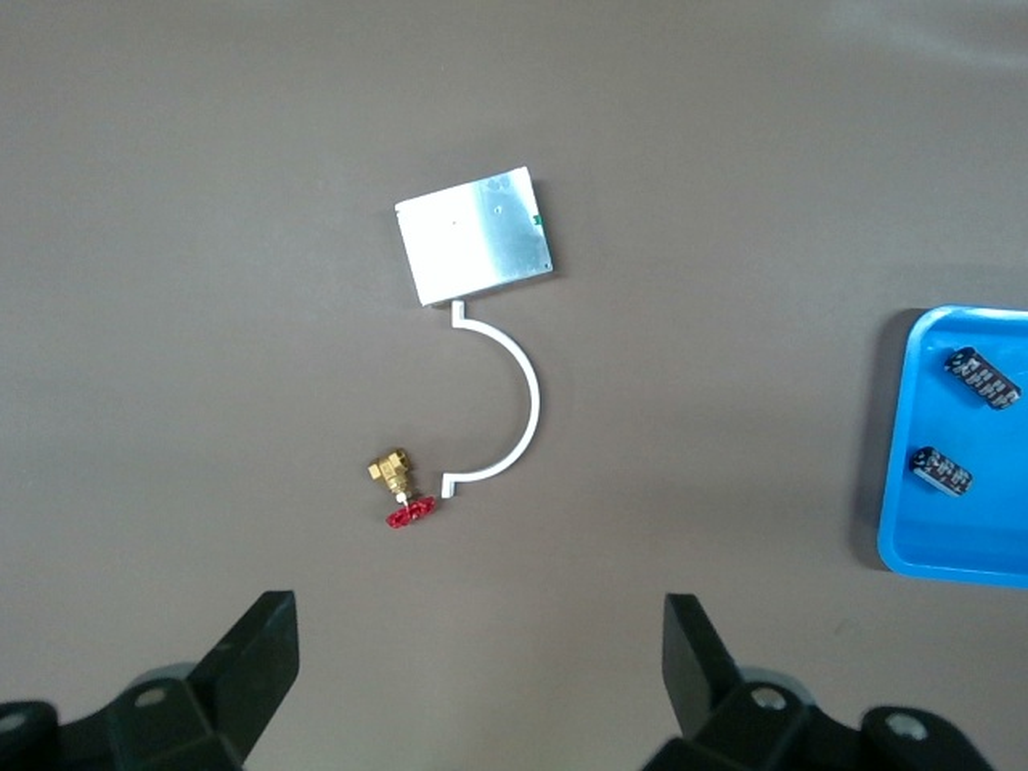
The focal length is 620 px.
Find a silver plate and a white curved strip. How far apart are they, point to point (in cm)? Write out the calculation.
Silver plate: pixel (473, 236), depth ≈ 58.6 cm
White curved strip: pixel (461, 322), depth ≈ 61.2 cm
Difference in the image plane ≈ 7.8 cm
Depth difference = 61.2 - 58.6 = 2.6 cm
Straight-line distance = sqrt(difference in the image plane^2 + depth difference^2) = sqrt(7.8^2 + 2.6^2) = 8.2 cm
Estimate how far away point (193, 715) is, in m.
0.100
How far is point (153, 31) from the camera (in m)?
0.619
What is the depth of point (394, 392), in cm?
64.4
